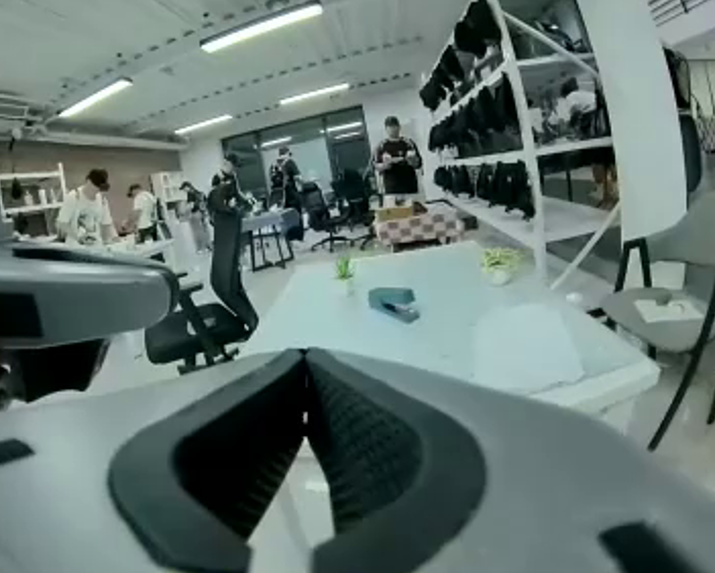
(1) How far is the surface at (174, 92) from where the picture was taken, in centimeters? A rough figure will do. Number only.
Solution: 333
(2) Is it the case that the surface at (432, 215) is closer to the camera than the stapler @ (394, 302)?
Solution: No.
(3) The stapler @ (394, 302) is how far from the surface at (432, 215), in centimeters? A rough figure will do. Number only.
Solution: 184
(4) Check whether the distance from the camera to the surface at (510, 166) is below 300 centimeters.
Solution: Yes.
